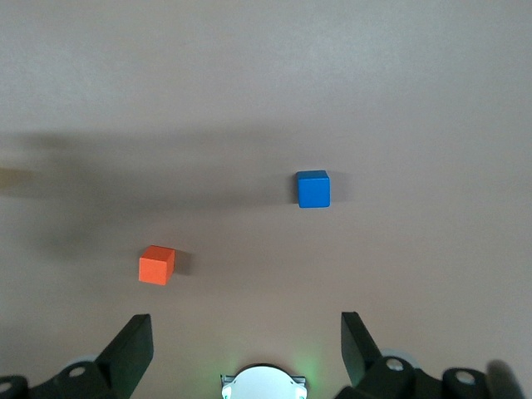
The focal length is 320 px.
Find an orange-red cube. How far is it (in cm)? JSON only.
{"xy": [155, 265], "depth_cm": 57.0}
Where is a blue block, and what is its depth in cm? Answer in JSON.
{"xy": [312, 182], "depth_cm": 50.7}
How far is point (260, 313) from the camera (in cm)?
65.2
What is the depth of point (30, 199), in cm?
59.4
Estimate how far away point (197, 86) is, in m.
0.512
